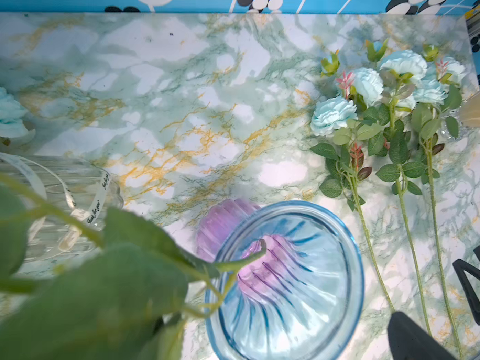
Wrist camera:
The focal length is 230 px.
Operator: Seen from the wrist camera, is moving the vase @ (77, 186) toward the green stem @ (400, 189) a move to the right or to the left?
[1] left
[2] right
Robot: 2
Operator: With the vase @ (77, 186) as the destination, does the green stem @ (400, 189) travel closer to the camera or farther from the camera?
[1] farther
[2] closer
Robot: 2
